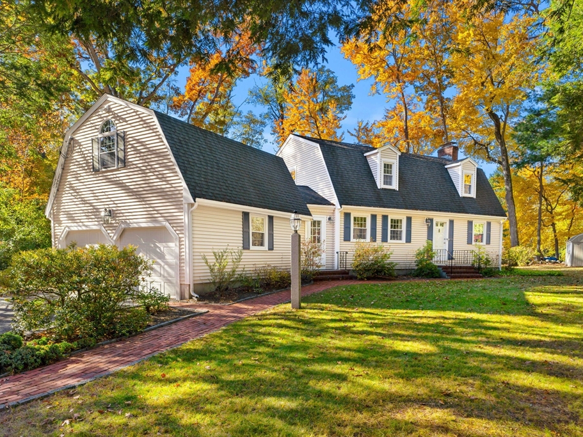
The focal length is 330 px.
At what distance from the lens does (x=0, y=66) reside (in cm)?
986

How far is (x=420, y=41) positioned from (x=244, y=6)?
21.2 m

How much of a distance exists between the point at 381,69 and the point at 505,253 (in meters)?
14.4

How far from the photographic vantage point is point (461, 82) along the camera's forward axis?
22.5 meters

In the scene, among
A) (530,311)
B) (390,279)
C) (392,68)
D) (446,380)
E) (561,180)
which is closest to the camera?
(446,380)

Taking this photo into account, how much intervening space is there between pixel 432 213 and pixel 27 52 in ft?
60.1

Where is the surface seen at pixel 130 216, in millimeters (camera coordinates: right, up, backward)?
(-5417, 64, -11100)

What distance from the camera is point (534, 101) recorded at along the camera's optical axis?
831 inches

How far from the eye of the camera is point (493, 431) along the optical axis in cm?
306

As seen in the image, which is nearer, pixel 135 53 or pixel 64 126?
pixel 135 53

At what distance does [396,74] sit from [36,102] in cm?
2096

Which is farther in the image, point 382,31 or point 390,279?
point 390,279

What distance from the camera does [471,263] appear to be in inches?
745

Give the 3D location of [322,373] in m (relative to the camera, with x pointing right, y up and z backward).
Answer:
(0.41, -2.03, -4.32)

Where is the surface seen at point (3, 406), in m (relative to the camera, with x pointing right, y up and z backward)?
(-3.19, -2.08, -3.63)

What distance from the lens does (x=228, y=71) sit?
6.23 meters

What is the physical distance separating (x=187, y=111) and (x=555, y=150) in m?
20.3

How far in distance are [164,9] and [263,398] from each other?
19.8 ft

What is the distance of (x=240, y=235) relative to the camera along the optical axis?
39.1 ft

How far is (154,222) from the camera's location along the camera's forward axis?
1060 cm

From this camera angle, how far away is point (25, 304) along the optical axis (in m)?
5.78

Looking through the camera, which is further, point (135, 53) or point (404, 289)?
point (404, 289)

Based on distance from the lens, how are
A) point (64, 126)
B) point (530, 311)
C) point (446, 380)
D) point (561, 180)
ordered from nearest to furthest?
point (446, 380)
point (530, 311)
point (561, 180)
point (64, 126)
